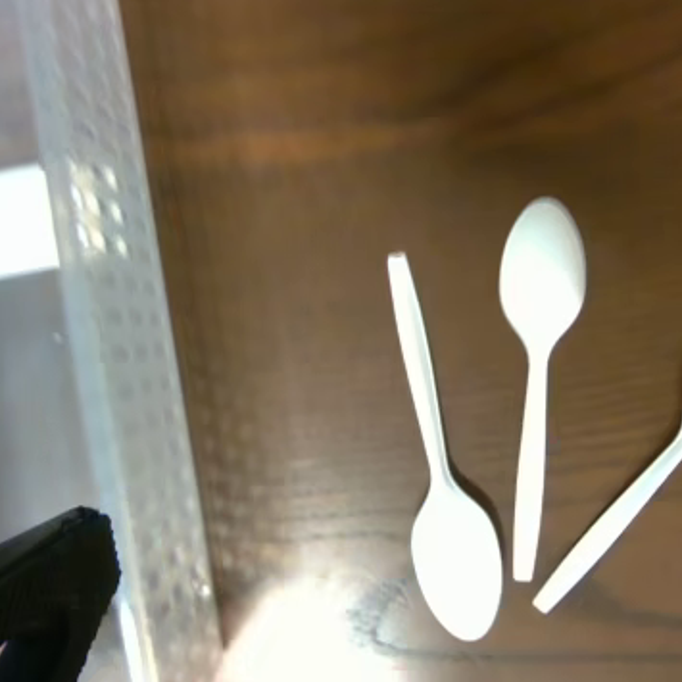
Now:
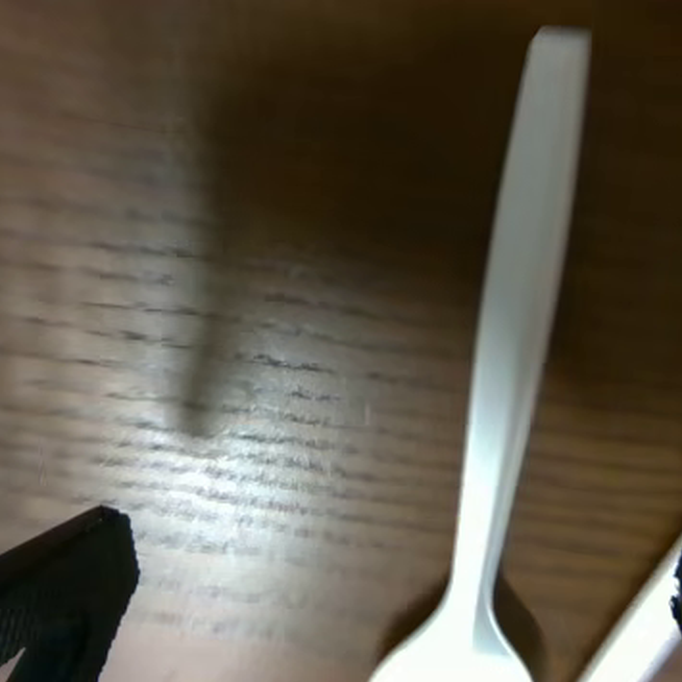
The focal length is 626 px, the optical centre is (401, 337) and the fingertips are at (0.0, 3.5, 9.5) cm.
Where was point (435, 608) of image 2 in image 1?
[428, 490]
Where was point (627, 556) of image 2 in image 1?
[509, 445]
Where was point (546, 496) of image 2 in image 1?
[461, 424]
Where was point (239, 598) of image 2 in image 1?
[346, 515]
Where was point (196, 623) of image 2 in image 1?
[331, 535]
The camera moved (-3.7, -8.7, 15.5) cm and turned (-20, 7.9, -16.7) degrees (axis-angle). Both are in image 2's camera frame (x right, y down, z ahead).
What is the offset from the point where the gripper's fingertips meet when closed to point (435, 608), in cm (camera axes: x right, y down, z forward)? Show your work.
Same point in image 1: (428, 490)
Lens distortion: small
Without the rotation = (428, 490) rotated by (20, -7.9, 16.7) degrees = (329, 260)
Disparity in y = 260 − 608 = -348 px
Pixels from centre = 260 − 337 = -77 px
Depth = (focal length × move down − pixels from centre × move ahead) / disparity = (626 × (-8.7) − (-77) × 15.5) / (-348) = (-5446.2 − (-1193.5)) / (-348) = -4252.7 / (-348) = 12.2 cm
Right of the camera = (x − centre x) × depth / focal length = (435 − 401) × 12.2 / 626 = 0.7 cm
Down from the camera = (y − centre y) × depth / focal length = (608 − 337) × 12.2 / 626 = 5.3 cm
Offset = (right, down, depth) − fingertips = (0.7, 5.3, 12.2) − (0.0, 3.5, 9.5) = (0.7, 1.8, 2.7) cm
Between the fingers? no
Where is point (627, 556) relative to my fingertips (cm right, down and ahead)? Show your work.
Same point in image 1: (509, 445)
Lens distortion: small
Without the rotation = (509, 445) rotated by (20, -7.9, 16.7) degrees = (418, 241)
Disparity in y = 241 − 556 = -315 px
Pixels from centre = 241 − 337 = -96 px
Depth = (focal length × move down − pixels from centre × move ahead) / disparity = (626 × (-8.7) − (-96) × 15.5) / (-315) = (-5446.2 − (-1488)) / (-315) = -3958.2 / (-315) = 12.6 cm
Right of the camera = (x − centre x) × depth / focal length = (627 − 401) × 12.6 / 626 = 4.5 cm
Down from the camera = (y − centre y) × depth / focal length = (556 − 337) × 12.6 / 626 = 4.4 cm
Offset = (right, down, depth) − fingertips = (4.5, 4.4, 12.6) − (0.0, 3.5, 9.5) = (4.5, 0.9, 3.1) cm
Between the fingers? no
